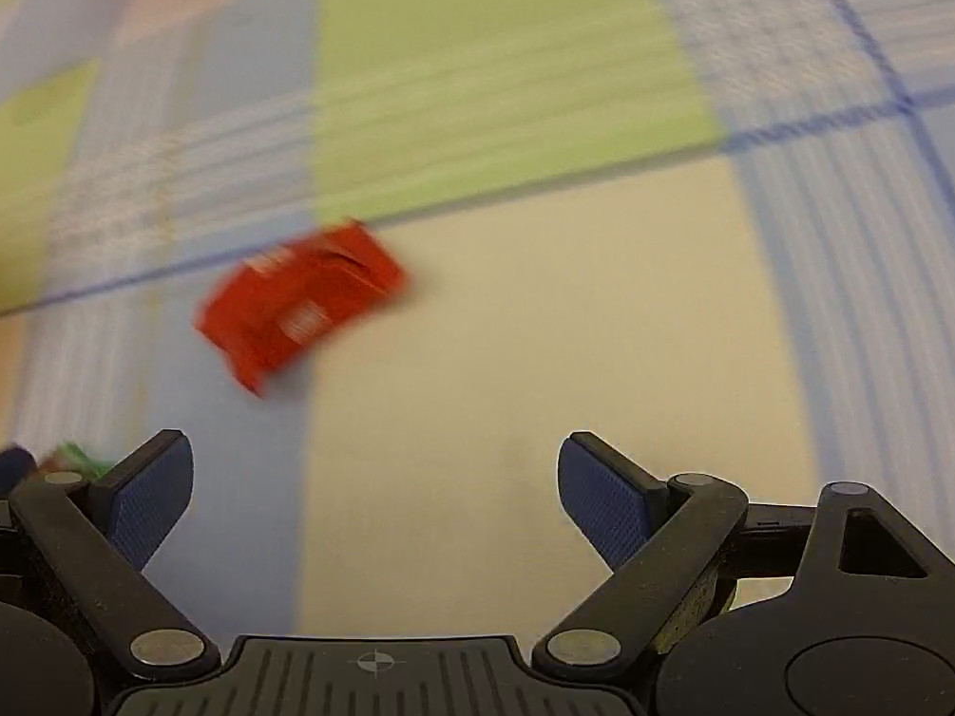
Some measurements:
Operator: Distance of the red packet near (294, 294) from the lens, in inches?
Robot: About 8.8 inches from the camera.
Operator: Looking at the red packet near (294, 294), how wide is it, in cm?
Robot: I'd put it at 3.4 centimeters.
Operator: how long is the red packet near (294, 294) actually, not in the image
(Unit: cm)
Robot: It measures roughly 6.2 centimeters.
